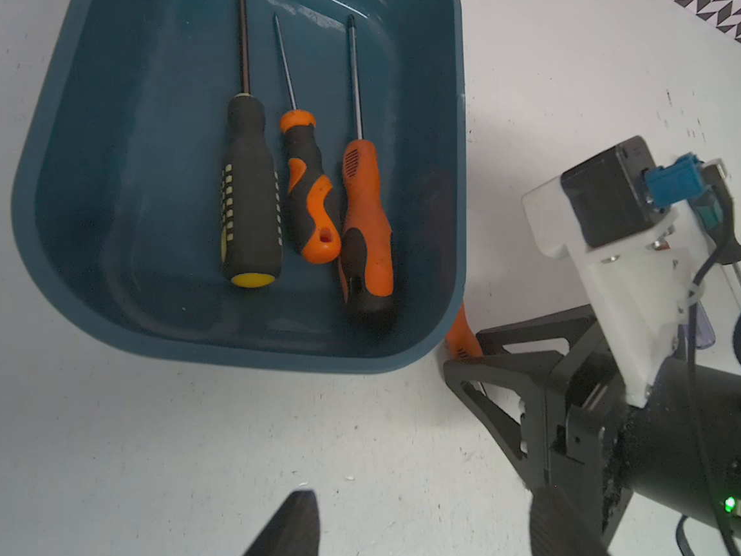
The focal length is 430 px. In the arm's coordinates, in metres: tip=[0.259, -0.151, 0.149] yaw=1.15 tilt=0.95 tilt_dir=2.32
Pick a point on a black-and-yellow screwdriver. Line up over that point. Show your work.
Black-and-yellow screwdriver: pixel (250, 201)
Going straight down, the gripper lands at: (264, 460)
Error right in the picture ≈ -0.025 m
Error up in the picture ≈ 0.107 m
Picture right, in the arm's axes = (cos(yaw), sin(yaw)) = (cos(1.15), sin(1.15)) = (0.408, 0.913)
Picture up, in the arm's axes = (-sin(yaw), cos(yaw)) = (-0.913, 0.408)
Move = error right × picture right + error up × picture up = -0.025 × (0.408, 0.913) + 0.107 × (-0.913, 0.408) = (-0.108, 0.021) m
New position = tip + move = (0.259, -0.151) + (-0.108, 0.021) = (0.151, -0.130) m
Distance to move = √((-0.108)² + 0.021²) = 0.110 m
Already lined up (within 0.02 m)? 0.110 ≥ 0.02, so no
